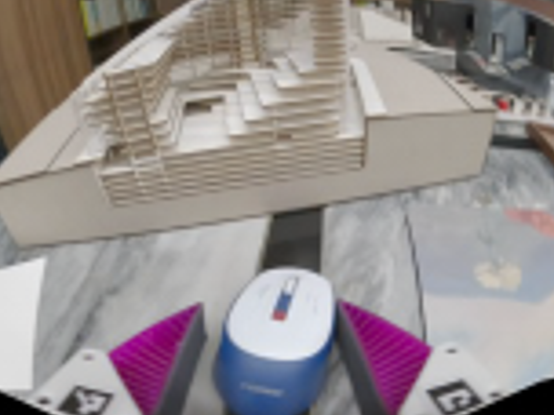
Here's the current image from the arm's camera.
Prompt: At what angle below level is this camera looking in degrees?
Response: 40

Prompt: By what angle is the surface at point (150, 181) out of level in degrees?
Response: 90

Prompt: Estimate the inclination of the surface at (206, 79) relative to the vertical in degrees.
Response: 19

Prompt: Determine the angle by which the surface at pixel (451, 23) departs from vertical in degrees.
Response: 1

